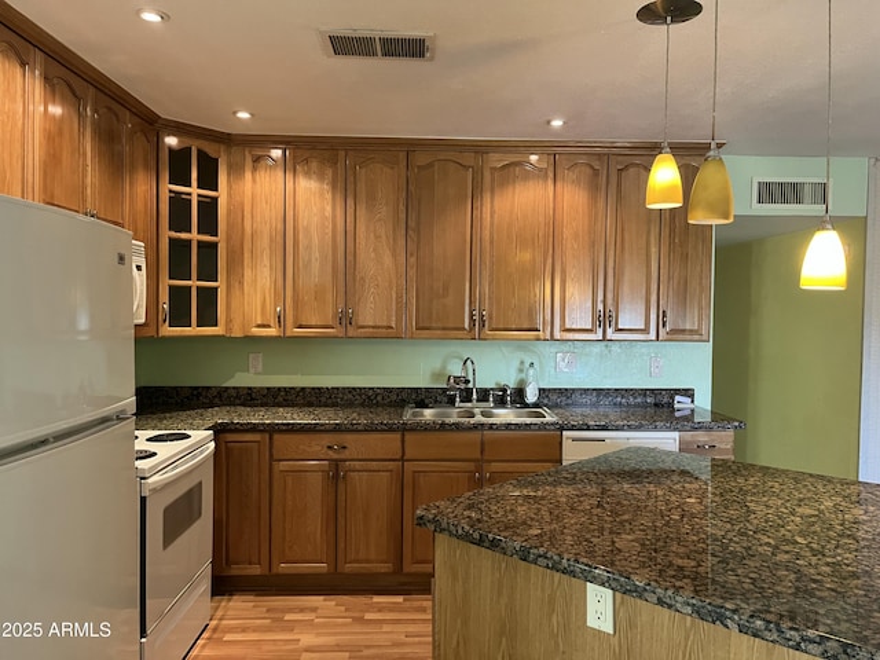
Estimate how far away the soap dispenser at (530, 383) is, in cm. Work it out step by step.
Endpoints: (531, 361), (531, 405)
Real span ≈ 26.2 cm
Span in the image = 405 − 361 = 44 px
Focal length ≈ 600 px
Distance from the camera = focal length × real span ÷ span in the image = 600 × 26.2 ÷ 44 = 357.3 cm
